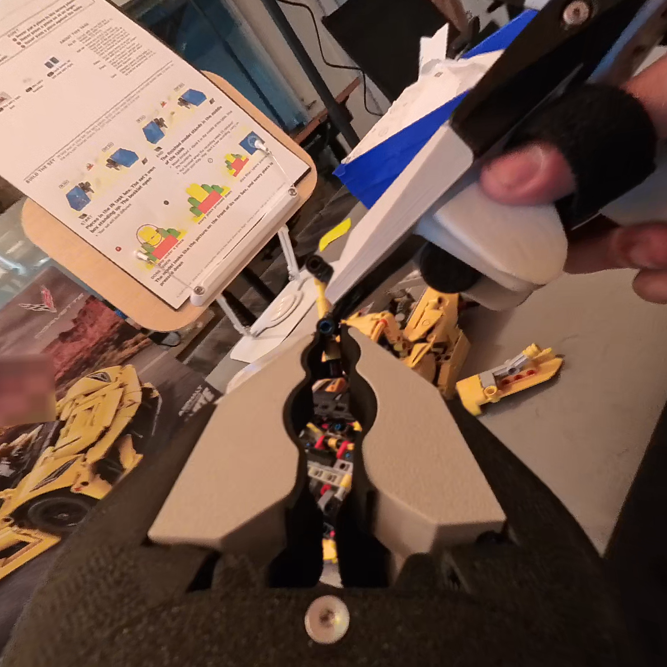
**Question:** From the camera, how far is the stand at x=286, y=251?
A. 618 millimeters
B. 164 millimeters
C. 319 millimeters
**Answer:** A.

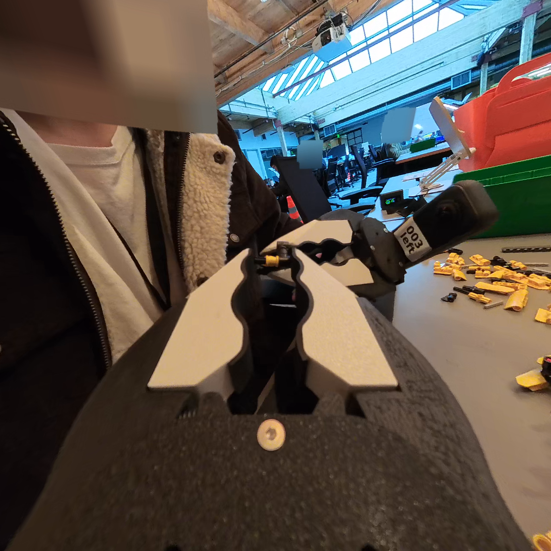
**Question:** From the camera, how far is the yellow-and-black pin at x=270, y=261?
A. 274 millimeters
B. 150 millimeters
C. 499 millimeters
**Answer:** B.

